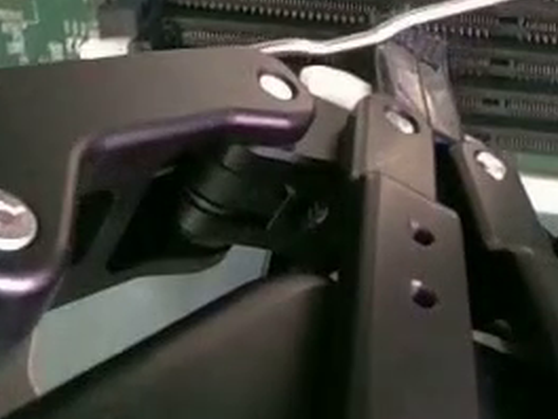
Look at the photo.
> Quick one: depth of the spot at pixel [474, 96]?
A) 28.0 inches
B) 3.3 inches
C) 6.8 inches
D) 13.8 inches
C) 6.8 inches
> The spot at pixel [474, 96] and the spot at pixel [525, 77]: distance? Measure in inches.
0.4 inches
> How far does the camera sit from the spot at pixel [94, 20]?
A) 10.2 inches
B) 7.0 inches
B) 7.0 inches
